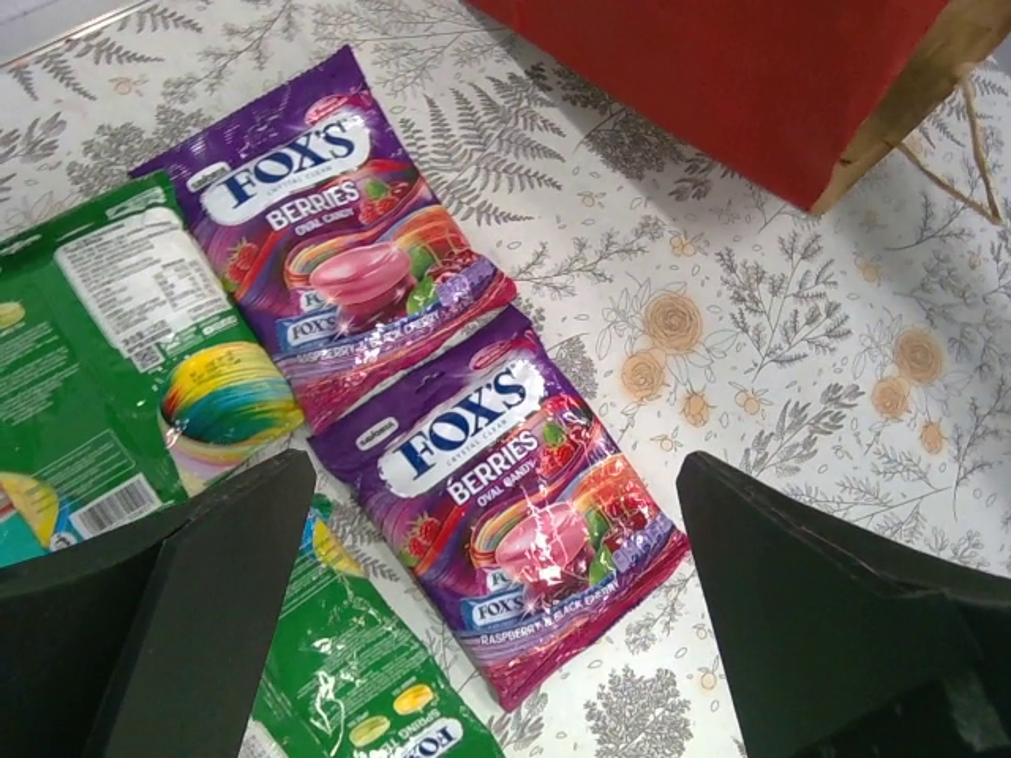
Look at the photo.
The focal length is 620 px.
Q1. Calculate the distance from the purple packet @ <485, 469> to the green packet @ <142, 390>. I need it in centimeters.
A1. 16.9 cm

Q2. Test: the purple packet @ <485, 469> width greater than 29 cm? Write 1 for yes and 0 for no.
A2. 0

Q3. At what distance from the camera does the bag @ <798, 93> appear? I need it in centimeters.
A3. 28.0 cm

